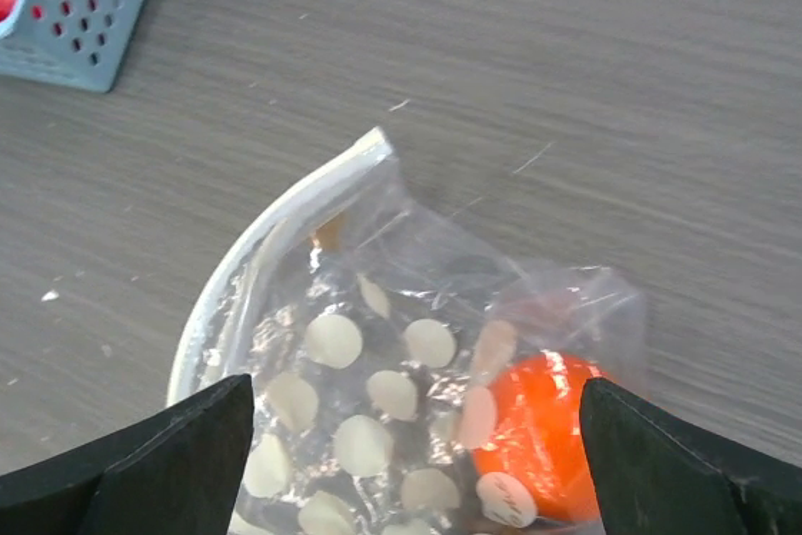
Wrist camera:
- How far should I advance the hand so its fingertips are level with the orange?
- 0.033 metres
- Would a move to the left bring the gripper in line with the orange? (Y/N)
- N
